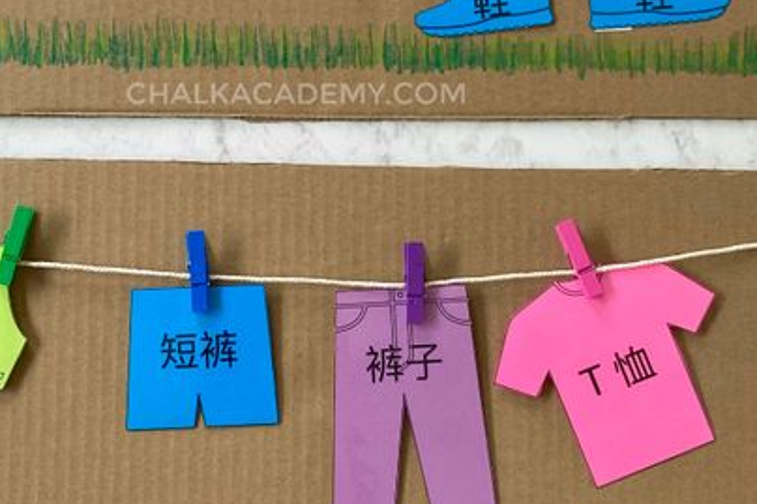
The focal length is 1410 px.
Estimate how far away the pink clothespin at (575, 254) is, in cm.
78.1
